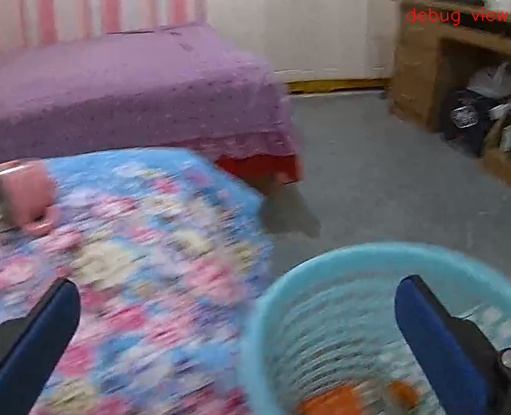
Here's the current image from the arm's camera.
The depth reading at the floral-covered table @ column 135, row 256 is thirty-five centimetres.
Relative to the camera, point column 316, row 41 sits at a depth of two hundred forty-seven centimetres.
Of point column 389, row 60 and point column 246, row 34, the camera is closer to point column 246, row 34.
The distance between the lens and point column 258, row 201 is seventy-one centimetres.
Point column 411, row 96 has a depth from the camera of two hundred seven centimetres.
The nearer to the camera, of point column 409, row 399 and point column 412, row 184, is point column 409, row 399.
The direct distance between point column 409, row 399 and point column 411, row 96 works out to two hundred four centimetres.
